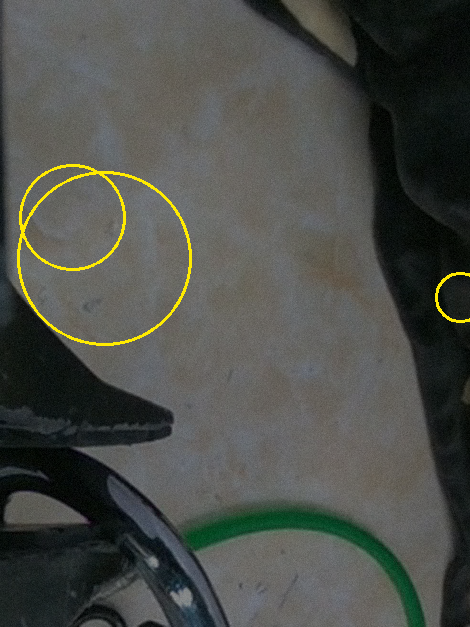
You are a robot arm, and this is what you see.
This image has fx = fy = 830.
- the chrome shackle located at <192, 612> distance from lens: 11 centimeters.
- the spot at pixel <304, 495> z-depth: 51 centimeters.
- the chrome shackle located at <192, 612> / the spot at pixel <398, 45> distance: 35 centimeters.
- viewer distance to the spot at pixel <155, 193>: 43 centimeters.
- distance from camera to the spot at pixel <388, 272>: 51 centimeters.
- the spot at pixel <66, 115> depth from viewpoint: 41 centimeters.
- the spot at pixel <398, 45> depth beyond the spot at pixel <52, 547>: 33 centimeters.
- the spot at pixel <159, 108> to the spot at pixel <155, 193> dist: 4 centimeters.
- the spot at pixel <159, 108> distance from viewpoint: 43 centimeters.
